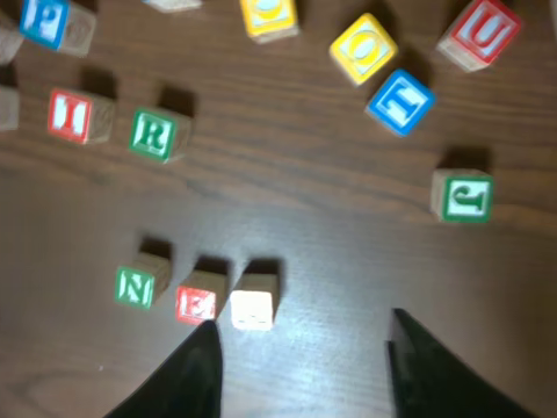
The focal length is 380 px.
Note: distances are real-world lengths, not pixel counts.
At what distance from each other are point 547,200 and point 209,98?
0.25 meters

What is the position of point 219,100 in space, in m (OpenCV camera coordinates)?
(-0.042, -0.079, 0.276)

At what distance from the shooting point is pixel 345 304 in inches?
11.84

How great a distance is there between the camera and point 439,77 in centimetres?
24.8

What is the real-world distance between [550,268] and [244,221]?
0.23 metres

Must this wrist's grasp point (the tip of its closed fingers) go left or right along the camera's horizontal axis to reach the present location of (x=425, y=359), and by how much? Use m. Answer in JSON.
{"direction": "right", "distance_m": 0.023}

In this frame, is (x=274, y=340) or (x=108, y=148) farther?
(x=274, y=340)

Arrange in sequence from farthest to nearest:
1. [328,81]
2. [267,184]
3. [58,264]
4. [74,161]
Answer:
[58,264] → [74,161] → [267,184] → [328,81]

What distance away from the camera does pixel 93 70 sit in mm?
285

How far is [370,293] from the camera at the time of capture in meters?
0.29

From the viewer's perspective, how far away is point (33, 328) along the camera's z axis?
35.5 centimetres

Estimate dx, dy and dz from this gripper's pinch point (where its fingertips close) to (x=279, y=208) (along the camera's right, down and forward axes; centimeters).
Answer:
(-0.3, -3.5, 19.4)

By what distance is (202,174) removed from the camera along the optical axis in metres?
0.29

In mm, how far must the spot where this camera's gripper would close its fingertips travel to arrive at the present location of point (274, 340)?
237

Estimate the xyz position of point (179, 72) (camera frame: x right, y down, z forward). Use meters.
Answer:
(-0.072, -0.099, 0.275)

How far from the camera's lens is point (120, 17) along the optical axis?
0.27 m

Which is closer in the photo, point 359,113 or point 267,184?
point 359,113

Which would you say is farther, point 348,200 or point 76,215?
point 76,215

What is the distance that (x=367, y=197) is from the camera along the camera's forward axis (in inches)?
10.88

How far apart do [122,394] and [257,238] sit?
0.21 metres

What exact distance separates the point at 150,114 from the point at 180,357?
0.21 metres

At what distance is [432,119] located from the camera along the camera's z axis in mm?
256

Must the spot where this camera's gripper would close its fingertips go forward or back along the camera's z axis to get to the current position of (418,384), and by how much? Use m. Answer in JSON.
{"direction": "back", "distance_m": 0.023}

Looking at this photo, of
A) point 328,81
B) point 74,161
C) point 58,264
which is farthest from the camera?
point 58,264

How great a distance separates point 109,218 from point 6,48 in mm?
143

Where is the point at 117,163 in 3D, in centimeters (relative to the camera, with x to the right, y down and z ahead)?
(-12.6, -3.6, 30.1)

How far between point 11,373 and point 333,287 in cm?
32.6
